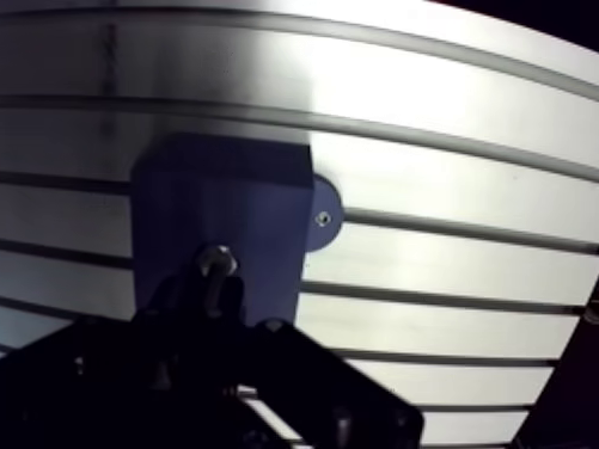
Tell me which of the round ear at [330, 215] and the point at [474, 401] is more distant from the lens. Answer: point at [474, 401]
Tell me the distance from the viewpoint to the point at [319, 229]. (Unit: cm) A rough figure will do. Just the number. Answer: 25
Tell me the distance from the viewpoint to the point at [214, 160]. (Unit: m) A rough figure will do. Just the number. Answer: 0.20
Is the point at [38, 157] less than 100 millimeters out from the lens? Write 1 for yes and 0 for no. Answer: 0
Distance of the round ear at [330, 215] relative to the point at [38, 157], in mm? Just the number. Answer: 177
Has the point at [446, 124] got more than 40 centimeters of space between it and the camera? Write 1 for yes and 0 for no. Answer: 0
